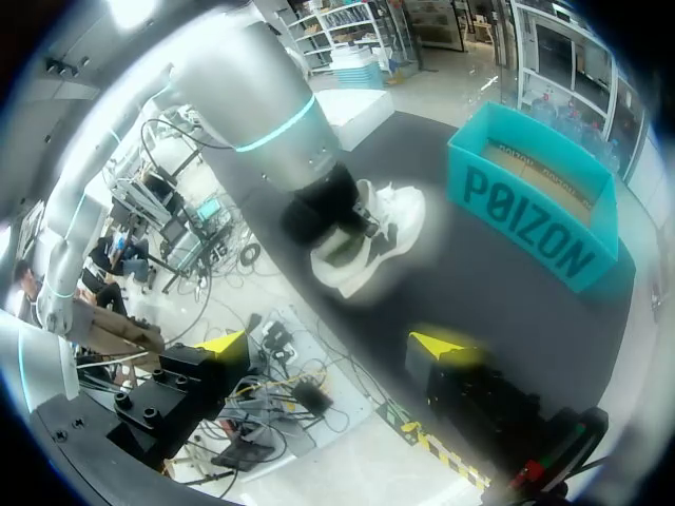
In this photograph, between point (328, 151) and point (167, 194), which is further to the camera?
point (167, 194)

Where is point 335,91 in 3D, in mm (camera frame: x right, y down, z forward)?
(24, -697, 757)

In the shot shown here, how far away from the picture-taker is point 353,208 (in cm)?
30.4

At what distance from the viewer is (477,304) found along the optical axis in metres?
0.341

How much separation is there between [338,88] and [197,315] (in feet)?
12.320

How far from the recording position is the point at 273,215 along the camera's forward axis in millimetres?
647

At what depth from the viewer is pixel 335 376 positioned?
38.43 inches

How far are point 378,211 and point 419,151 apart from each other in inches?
12.99

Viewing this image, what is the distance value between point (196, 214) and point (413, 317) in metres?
2.383

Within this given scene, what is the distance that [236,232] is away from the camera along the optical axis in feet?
6.293

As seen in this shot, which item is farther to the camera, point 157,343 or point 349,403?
point 157,343

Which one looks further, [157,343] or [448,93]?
[448,93]

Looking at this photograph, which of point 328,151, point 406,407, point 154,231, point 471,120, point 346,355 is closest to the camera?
point 328,151

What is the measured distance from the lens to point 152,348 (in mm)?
1406

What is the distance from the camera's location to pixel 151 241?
2.808 meters

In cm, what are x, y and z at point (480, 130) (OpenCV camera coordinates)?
(39.4, -32.9, 41.6)

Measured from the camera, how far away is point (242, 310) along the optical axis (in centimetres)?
149.0

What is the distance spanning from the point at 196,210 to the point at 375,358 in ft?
8.004

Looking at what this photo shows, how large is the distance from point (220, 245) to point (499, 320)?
2.071 meters

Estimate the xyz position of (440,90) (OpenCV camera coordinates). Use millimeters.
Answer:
(1438, -2161, 2040)

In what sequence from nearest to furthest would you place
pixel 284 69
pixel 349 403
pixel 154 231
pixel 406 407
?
pixel 284 69, pixel 406 407, pixel 349 403, pixel 154 231

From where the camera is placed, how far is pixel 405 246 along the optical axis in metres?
0.426

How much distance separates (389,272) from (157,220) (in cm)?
234.5
